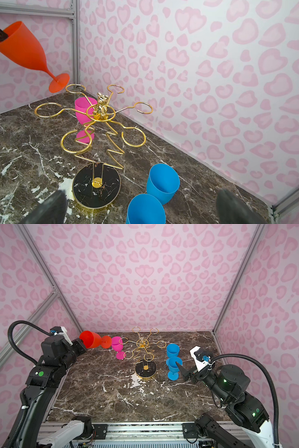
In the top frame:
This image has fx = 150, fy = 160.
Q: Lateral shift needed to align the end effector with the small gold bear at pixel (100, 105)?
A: About 0.092m to the left.
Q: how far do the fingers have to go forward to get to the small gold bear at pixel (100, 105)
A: About 0.252m, forward only.
